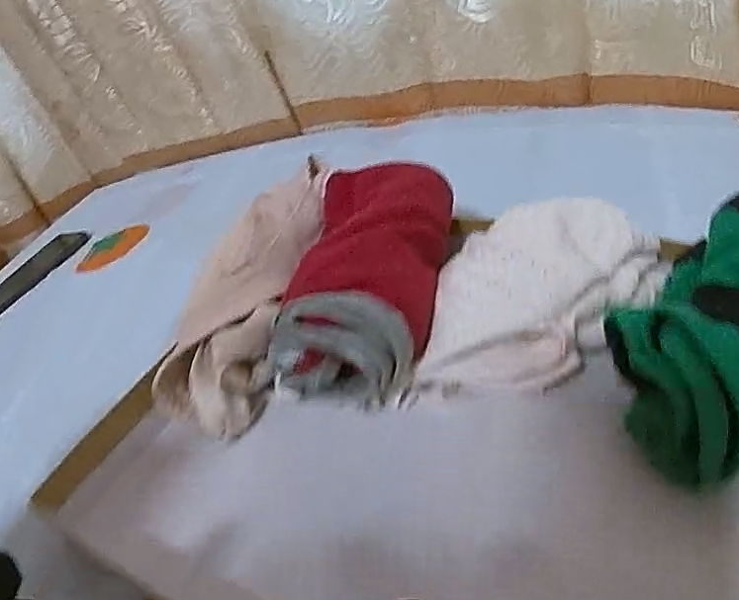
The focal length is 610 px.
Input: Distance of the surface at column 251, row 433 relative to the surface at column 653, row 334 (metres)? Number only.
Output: 0.187
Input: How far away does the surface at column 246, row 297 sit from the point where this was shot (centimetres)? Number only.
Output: 28.3
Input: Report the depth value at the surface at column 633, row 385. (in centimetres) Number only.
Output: 21.2
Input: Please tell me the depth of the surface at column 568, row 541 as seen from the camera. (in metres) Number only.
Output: 0.195
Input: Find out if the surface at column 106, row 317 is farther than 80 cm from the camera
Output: No.
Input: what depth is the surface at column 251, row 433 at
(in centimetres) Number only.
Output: 28.1
